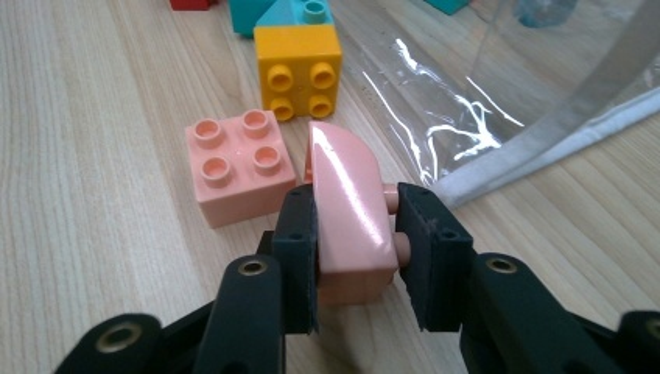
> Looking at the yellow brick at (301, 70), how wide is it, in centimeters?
Approx. 3.0cm
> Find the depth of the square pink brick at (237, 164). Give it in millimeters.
Approx. 112mm
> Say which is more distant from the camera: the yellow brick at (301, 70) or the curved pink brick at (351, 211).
The yellow brick
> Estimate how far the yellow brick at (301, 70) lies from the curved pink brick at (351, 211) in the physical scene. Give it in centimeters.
Approx. 6.7cm
